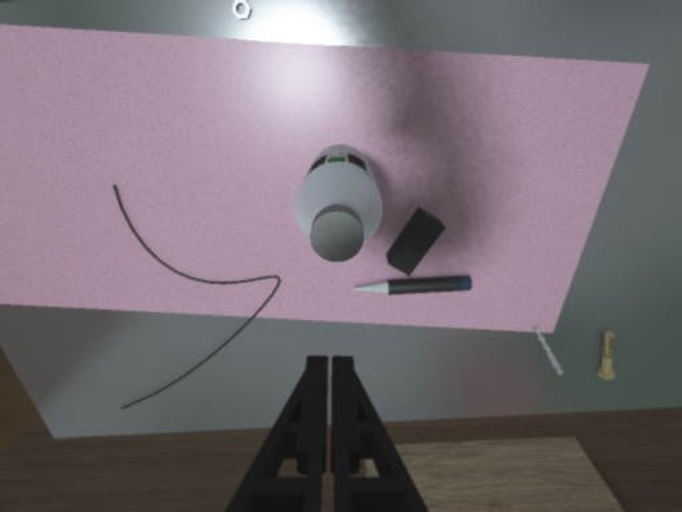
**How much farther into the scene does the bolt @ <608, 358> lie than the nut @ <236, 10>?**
13.1 centimeters

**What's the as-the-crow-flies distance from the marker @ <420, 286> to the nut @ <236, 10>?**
30.0 centimeters

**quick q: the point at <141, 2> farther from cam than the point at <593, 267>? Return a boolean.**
false

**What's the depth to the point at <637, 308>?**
40.6 centimeters

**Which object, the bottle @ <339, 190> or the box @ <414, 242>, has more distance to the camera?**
the box

